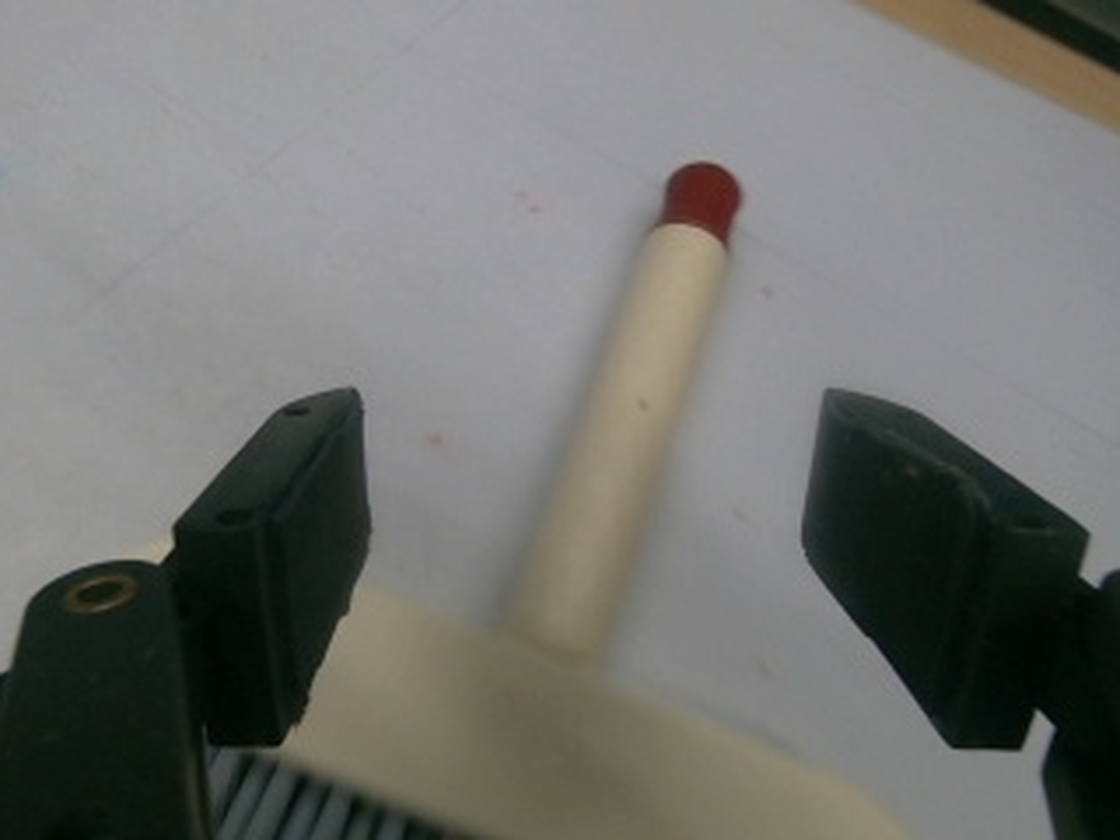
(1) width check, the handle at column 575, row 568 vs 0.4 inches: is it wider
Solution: yes
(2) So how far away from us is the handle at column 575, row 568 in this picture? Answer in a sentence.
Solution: From the viewpoint of this photo, the handle at column 575, row 568 is 6.4 inches away.
